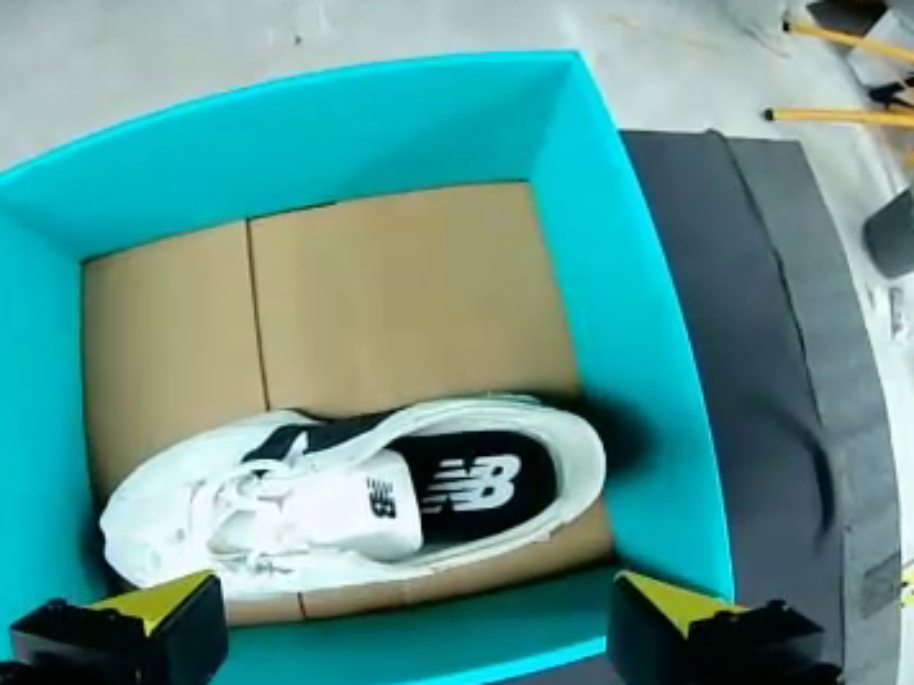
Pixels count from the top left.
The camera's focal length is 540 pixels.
Input: Which way along the image's horizontal axis does the teal shoebox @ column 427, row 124 need to go to meet the shoe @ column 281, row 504? Reply with left or right.
Output: Left
Input: Is the teal shoebox down or up from the black insole, going by the image?
Output: Up
Input: Hey, quick question: would the shoe be narrow enough for the gripper if the fingers open to 2 inches? Write 1 for yes and 0 for no.
Output: 0
Input: If the black insole were picked up and set down at the shoe, which way would it have moved across the image: left or right?
Output: Left
